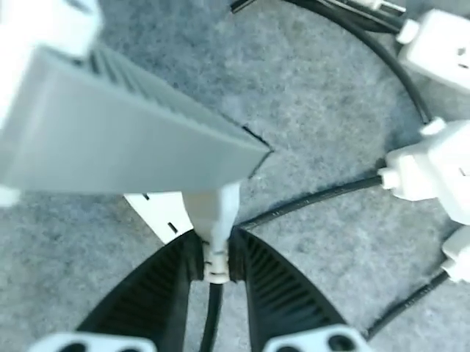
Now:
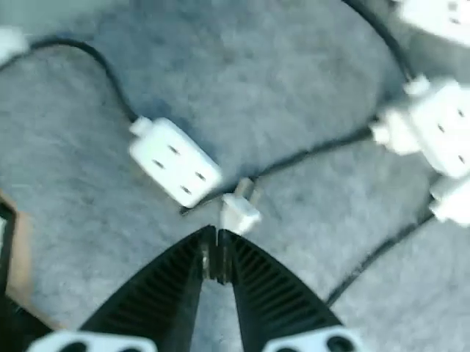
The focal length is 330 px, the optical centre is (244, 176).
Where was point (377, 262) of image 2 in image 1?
[386, 328]
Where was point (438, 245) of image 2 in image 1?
[452, 311]
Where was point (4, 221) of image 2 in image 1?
out of view
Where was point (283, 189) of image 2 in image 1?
[282, 235]
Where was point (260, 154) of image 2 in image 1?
[258, 193]
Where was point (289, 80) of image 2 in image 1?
[295, 115]
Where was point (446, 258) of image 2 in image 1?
[459, 327]
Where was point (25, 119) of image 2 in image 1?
hidden
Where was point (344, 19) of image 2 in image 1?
[352, 60]
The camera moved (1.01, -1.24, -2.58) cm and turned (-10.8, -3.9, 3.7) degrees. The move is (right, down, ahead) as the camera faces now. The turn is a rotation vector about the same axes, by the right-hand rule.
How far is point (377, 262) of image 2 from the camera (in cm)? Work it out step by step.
In image 1: (386, 328)
Lens distortion: small
Without the rotation = (386, 328) rotated by (10.8, 3.9, -3.7) degrees = (411, 252)
Disparity in x = 411 − 377 = 34 px
Pixels from centre = 411 − 244 = 167 px
Depth = (focal length × move right − pixels from centre × move ahead) ÷ disparity = (330 × 1.01 − 167 × (-2.58)) ÷ 34 = (333.3 − (-430.86)) ÷ 34 = 764.16 ÷ 34 = 22.5 cm
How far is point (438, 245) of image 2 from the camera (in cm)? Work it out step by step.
In image 1: (452, 311)
Lens distortion: small
Without the rotation = (452, 311) rotated by (10.8, 3.9, -3.7) degrees = (479, 233)
Disparity in x = 479 − 438 = 41 px
Pixels from centre = 479 − 244 = 235 px
Depth = (focal length × move right − pixels from centre × move ahead) ÷ disparity = (330 × 1.01 − 235 × (-2.58)) ÷ 41 = (333.3 − (-606.3)) ÷ 41 = 939.6 ÷ 41 = 22.9 cm
